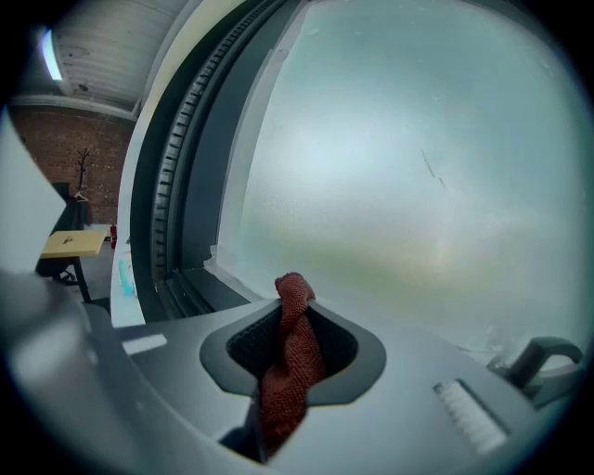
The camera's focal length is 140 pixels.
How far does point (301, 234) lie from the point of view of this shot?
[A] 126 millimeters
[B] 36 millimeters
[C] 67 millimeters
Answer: A
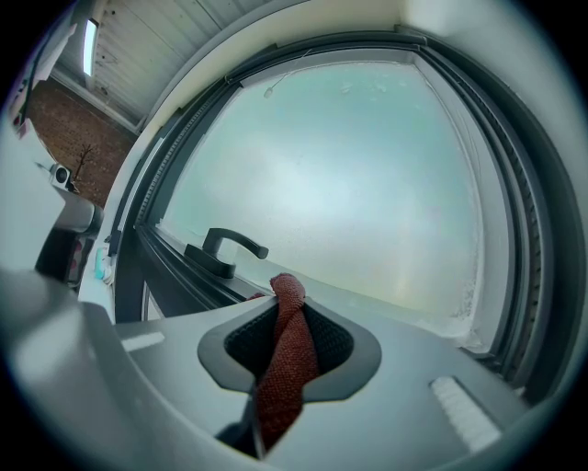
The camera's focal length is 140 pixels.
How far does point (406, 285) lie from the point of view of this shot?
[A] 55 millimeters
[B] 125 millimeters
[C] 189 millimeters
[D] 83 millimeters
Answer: B
